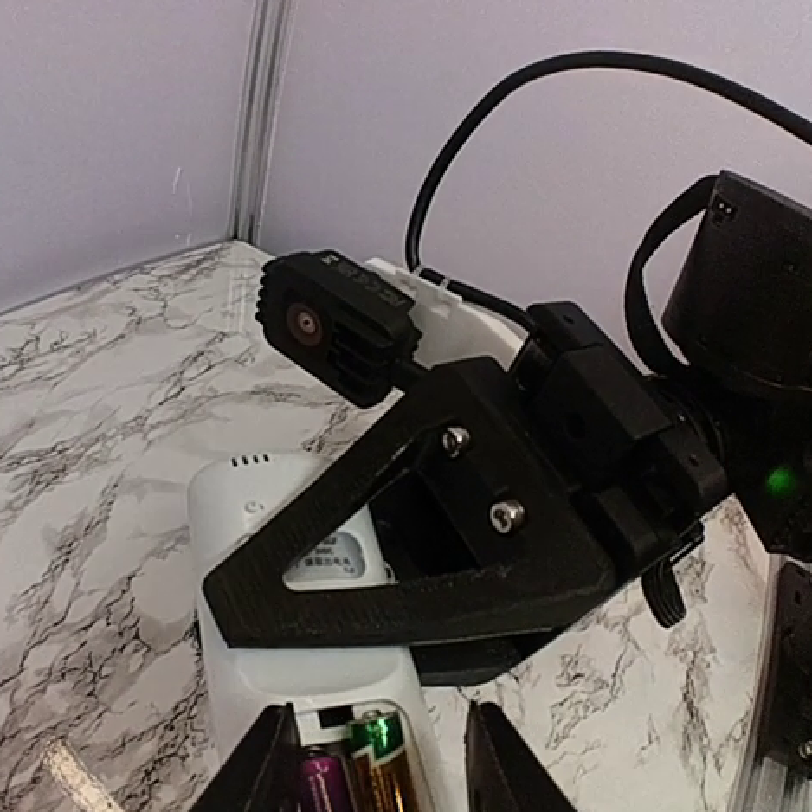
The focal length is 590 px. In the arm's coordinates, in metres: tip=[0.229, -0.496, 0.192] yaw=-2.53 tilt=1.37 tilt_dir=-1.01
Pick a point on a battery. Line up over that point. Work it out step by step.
Battery: at (378, 745)
Where the gripper would land: (371, 750)
Gap right in the picture ≈ 0.001 m
Gap up in the picture ≈ 0.002 m
Picture right, in the arm's axes = (cos(yaw), sin(yaw)) = (cos(-2.53), sin(-2.53)) = (-0.819, -0.574)
Picture up, in the arm's axes = (-sin(yaw), cos(yaw)) = (0.574, -0.819)
Move = gap right × picture right + gap up × picture up = 0.001 × (-0.819, -0.574) + 0.002 × (0.574, -0.819) = (0.000, -0.002) m
Goal = tip + move = (0.229, -0.496) + (0.000, -0.002) = (0.229, -0.498) m
Distance to move = √(0.000² + (-0.002)²) = 0.002 m
Lined up to begin with (within 0.02 m)? 0.002 < 0.02, so yes
